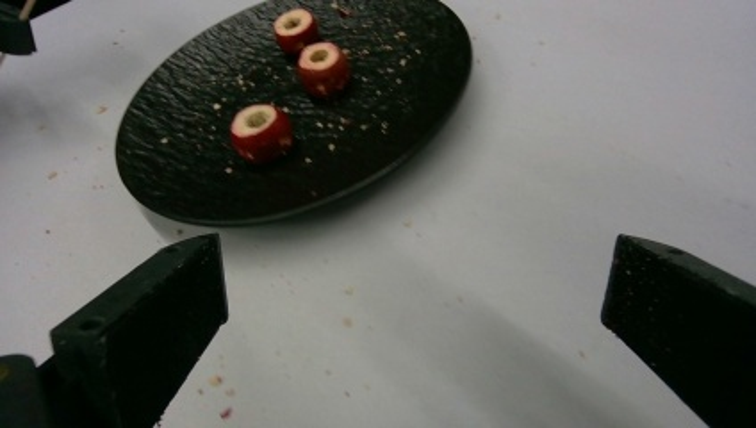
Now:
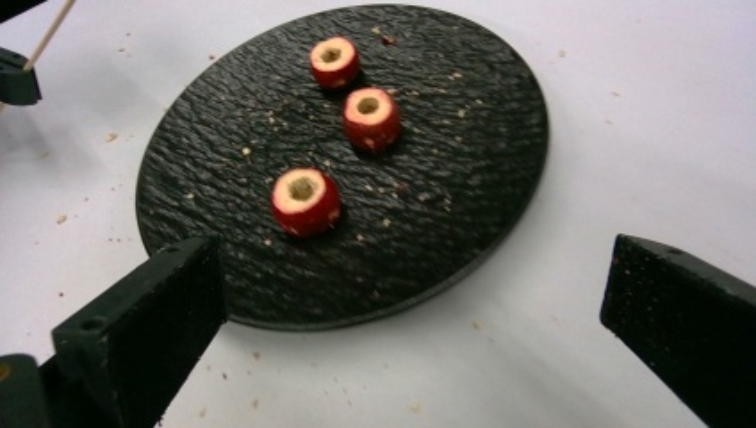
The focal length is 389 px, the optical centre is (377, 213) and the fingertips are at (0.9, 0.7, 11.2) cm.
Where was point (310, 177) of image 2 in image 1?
[265, 111]
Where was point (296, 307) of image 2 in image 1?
[246, 209]
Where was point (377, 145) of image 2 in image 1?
[328, 90]
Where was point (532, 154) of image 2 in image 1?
[456, 81]
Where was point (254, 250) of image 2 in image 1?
[215, 177]
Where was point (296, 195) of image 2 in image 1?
[252, 124]
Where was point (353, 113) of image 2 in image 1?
[306, 62]
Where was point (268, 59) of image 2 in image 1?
[240, 35]
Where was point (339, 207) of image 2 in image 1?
[292, 139]
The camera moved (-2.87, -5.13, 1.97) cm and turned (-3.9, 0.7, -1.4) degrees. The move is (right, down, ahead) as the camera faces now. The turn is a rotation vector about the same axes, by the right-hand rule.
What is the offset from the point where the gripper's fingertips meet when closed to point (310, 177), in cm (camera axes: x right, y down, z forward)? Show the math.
Match in image 1: (265, 111)
Lens distortion: small
With the camera's turn undone = (265, 111) rotated by (3.9, -0.7, 1.4) degrees = (260, 79)
Parallax in y = 79 - 177 = -98 px
Pixels from centre = 79 - 213 = -134 px
Depth = (focal length × move down - pixels from centre × move ahead) / parallax = (389 × (-5.13) - (-134) × 1.97) / (-98) = (-1995.57 - (-263.98)) / (-98) = -1731.59 / (-98) = 17.7 cm
Right of the camera = (x - centre x) × depth / focal length = (310 - 377) × 17.7 / 389 = -3.0 cm
Down from the camera = (y - centre y) × depth / focal length = (177 - 213) × 17.7 / 389 = -1.6 cm
From the fingertips = (right, down, depth) - fingertips = (-3.0, -1.6, 17.7) - (0.9, 0.7, 11.2) = (-3.9, -2.3, 6.5) cm
Between the fingers? no
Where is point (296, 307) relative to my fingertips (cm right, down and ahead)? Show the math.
Match in image 1: (246, 209)
Lens distortion: small
With the camera's turn undone = (246, 209) rotated by (3.9, -0.7, 1.4) degrees = (241, 179)
Parallax in y = 179 - 307 = -128 px
Pixels from centre = 179 - 213 = -34 px
Depth = (focal length × move down - pixels from centre × move ahead) / parallax = (389 × (-5.13) - (-34) × 1.97) / (-128) = (-1995.57 - (-66.98)) / (-128) = -1928.59 / (-128) = 15.1 cm
Right of the camera = (x - centre x) × depth / focal length = (296 - 377) × 15.1 / 389 = -3.1 cm
Down from the camera = (y - centre y) × depth / focal length = (307 - 213) × 15.1 / 389 = 3.6 cm
From the fingertips = (right, down, depth) - fingertips = (-3.1, 3.6, 15.1) - (0.9, 0.7, 11.2) = (-4.0, 2.9, 3.9) cm
Between the fingers? no
